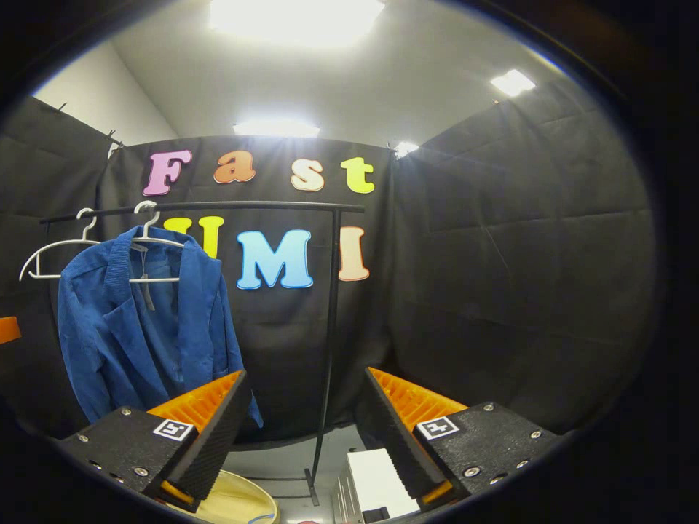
Prompt: Between point (362,152) and point (261,303), which is nearer the lens? Answer in JSON.
Response: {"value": "point (261,303)"}

Prompt: Between point (424,263) and point (482,370), which is at greater depth? Answer in JSON.
Response: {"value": "point (424,263)"}

Prompt: How much distance separates the camera from point (307,335) (centimetres)? Answer in JSON.
Response: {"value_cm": 103.9}

